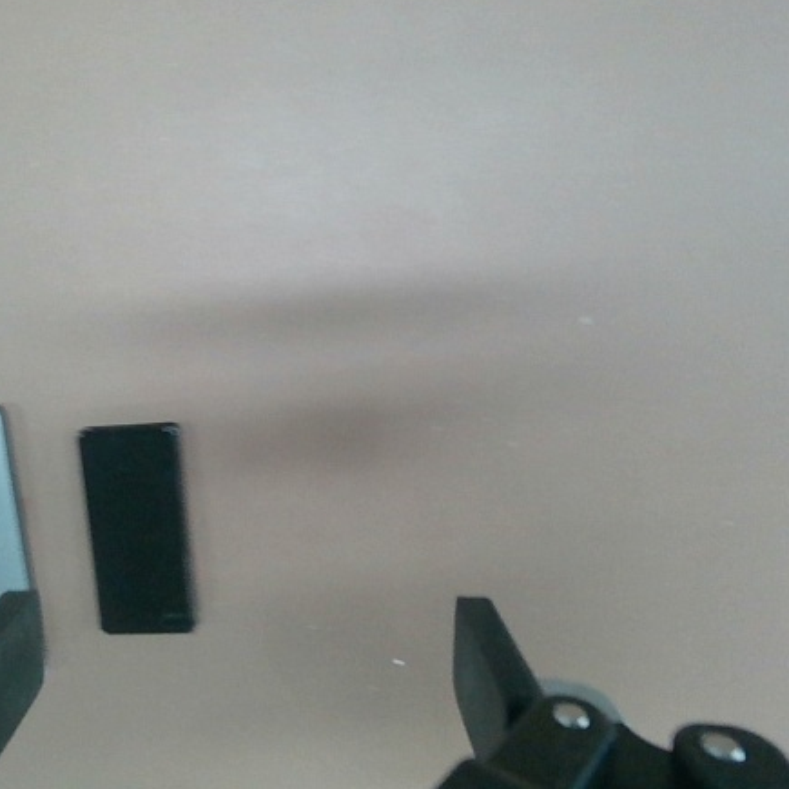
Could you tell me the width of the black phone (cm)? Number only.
7.1
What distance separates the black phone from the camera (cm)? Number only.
50.1
